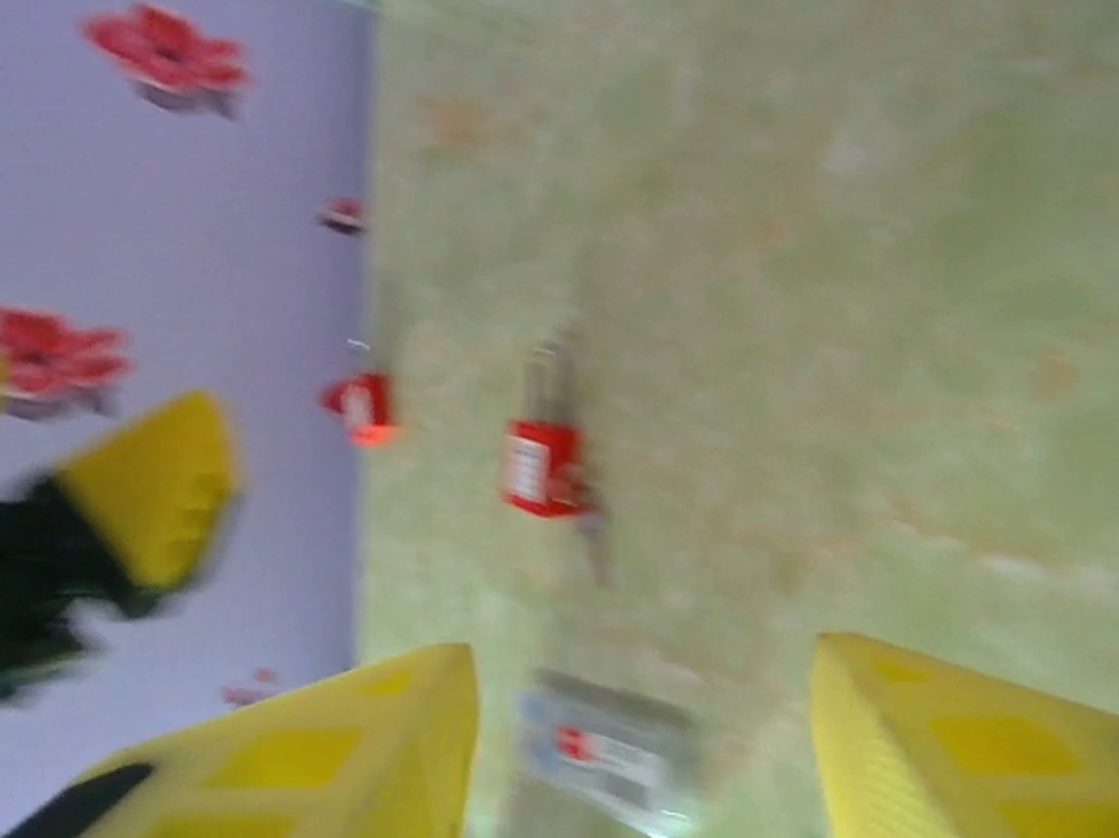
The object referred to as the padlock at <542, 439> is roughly 95 millimetres long.
